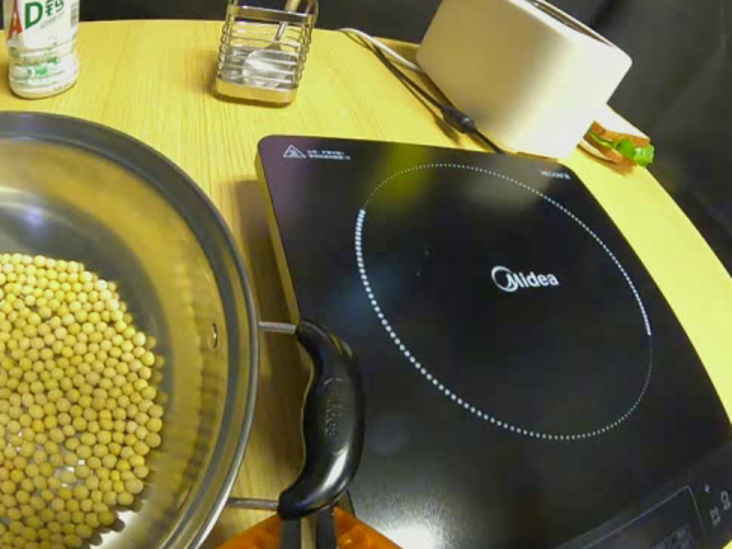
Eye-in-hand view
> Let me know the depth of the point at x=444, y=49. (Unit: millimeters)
503 millimeters
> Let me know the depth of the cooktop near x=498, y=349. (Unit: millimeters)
220 millimeters
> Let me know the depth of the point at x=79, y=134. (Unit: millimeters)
199 millimeters
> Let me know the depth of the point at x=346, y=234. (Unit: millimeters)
241 millimeters
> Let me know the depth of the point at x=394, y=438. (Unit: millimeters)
175 millimeters
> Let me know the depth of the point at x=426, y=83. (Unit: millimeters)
550 millimeters
